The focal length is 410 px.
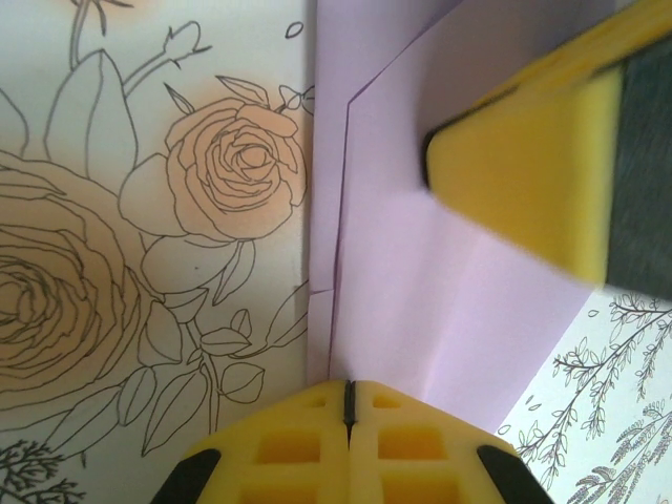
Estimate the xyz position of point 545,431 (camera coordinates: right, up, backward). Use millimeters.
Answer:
(68, -59, -134)

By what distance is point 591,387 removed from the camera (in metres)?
0.143

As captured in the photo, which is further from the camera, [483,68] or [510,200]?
[483,68]

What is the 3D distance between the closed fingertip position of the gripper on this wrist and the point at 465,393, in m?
0.039

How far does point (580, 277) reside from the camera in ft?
0.229

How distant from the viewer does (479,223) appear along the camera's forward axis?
0.084m

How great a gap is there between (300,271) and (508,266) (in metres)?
0.062

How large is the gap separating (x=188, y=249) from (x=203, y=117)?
0.078 feet

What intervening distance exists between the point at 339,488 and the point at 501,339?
78 millimetres

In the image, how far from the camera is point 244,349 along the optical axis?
0.082 m

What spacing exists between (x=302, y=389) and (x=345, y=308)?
0.020 meters

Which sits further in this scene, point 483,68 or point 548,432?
point 548,432

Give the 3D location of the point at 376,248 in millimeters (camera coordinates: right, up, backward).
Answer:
(8, 1, -91)

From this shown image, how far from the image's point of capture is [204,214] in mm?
74

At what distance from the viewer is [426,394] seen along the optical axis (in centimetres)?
10.7

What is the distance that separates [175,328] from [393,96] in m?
0.064

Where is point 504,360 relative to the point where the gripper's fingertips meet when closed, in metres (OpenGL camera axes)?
(0.046, 0.003, -0.025)

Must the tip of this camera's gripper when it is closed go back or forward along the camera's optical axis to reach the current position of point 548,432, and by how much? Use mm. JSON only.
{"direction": "forward", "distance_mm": 41}

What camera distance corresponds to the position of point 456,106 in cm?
9.5

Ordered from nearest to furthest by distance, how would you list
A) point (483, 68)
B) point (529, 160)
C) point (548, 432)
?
point (529, 160), point (483, 68), point (548, 432)

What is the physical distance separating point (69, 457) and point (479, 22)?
122 mm

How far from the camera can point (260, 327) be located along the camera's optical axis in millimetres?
83

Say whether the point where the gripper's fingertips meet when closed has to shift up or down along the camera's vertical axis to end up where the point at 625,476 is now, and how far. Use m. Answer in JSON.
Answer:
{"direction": "down", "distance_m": 0.056}

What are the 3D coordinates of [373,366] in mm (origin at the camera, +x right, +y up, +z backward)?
(8, -27, -97)

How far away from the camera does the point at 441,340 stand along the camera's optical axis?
0.106m

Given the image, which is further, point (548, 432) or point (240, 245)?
point (548, 432)

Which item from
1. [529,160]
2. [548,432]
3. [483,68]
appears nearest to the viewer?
[529,160]
